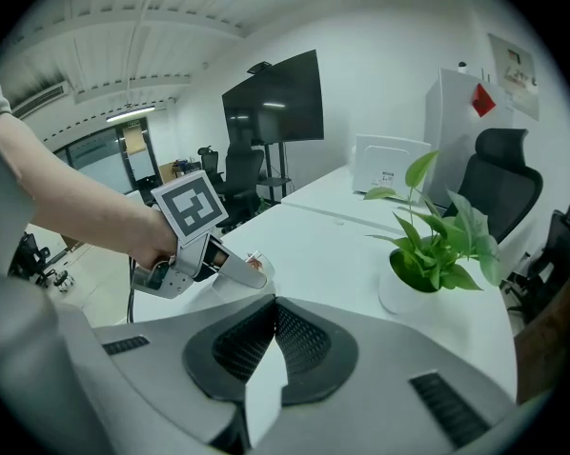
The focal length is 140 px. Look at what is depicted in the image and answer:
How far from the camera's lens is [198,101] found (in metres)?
2.163

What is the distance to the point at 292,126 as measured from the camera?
1028 mm

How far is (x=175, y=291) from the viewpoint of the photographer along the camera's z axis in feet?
0.441

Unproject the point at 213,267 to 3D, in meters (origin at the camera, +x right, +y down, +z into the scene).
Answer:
(-0.081, 0.047, 0.151)

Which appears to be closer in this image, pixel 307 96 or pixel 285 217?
pixel 285 217

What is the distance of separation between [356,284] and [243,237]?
0.323 metres

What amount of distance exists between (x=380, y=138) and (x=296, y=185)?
1.463 metres

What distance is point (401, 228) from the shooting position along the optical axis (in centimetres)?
37.2

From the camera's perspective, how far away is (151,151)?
308.7 centimetres

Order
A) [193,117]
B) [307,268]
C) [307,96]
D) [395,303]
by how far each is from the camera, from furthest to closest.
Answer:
[193,117] > [307,96] > [307,268] > [395,303]

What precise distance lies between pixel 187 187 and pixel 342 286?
296mm

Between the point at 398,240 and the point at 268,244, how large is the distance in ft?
0.986

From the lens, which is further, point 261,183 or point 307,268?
point 261,183

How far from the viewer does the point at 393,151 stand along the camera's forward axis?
1.460 ft

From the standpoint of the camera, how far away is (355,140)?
122.4 centimetres

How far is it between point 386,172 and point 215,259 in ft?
2.133

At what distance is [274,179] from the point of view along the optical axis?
1505 mm

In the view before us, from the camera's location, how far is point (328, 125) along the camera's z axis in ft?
4.248

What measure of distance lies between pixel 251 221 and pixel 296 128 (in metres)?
0.952

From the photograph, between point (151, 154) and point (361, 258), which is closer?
point (361, 258)

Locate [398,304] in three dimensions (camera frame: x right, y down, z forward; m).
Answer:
(0.174, 0.115, 0.173)

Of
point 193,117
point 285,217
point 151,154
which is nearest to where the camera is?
point 285,217

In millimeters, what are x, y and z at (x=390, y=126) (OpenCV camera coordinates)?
(951, -896, 972)
